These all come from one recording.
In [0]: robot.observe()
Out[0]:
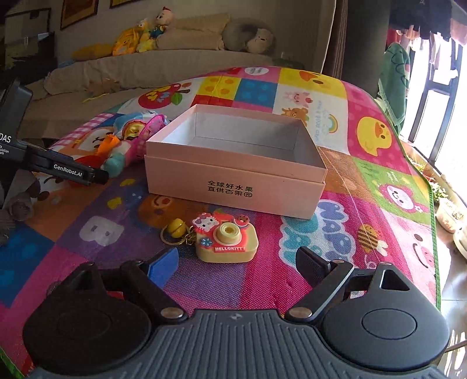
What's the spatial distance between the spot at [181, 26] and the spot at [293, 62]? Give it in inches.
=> 33 inches.
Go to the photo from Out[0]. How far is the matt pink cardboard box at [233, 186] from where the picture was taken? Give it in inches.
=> 9 inches.
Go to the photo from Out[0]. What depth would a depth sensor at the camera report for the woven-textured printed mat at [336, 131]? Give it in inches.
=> 20 inches.
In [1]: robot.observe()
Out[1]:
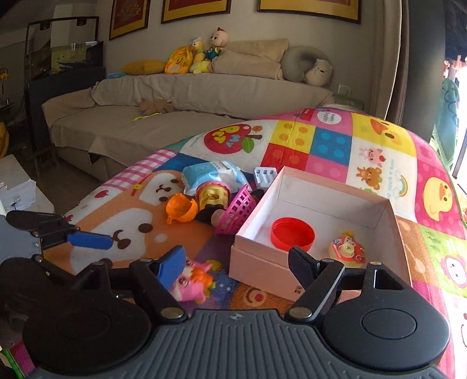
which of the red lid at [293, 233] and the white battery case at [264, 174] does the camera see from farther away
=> The white battery case.
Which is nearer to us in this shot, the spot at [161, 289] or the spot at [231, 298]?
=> The spot at [161, 289].
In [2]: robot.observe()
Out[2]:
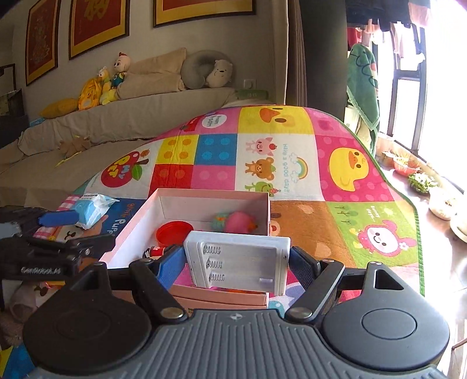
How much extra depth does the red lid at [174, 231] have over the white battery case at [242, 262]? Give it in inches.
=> 9 inches.
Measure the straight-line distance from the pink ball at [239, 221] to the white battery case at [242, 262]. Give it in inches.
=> 9 inches.
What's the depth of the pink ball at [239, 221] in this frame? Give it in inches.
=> 14 inches.
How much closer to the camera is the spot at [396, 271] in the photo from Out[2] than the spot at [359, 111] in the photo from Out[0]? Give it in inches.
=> 9 inches.
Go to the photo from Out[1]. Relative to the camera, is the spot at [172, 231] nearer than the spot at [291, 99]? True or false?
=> True.
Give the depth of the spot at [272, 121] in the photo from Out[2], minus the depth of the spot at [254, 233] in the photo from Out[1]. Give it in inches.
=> 11 inches.
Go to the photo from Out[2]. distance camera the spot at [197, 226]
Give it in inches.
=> 15 inches.
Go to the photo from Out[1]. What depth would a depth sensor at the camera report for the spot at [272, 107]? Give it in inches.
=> 46 inches.
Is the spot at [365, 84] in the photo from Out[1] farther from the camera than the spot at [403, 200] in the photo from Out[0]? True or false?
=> True.
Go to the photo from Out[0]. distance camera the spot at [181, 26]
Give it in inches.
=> 44 inches.
